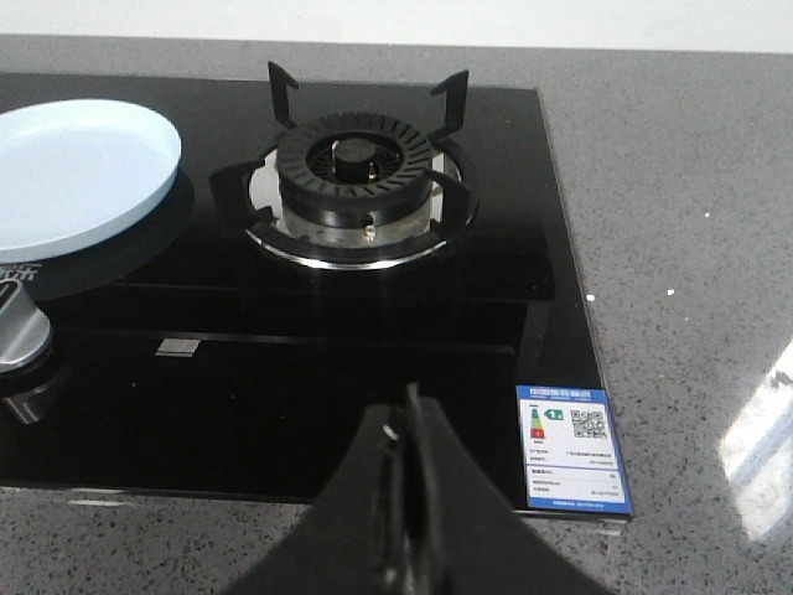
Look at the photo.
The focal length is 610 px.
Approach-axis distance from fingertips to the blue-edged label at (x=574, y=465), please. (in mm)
144
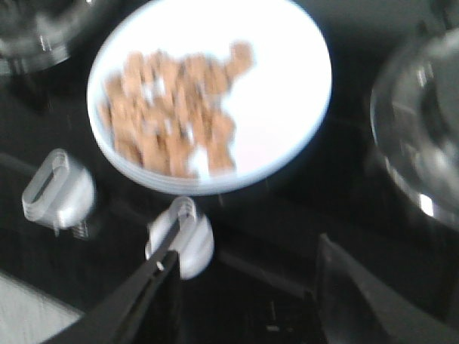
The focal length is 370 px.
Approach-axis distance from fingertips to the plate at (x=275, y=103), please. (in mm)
193
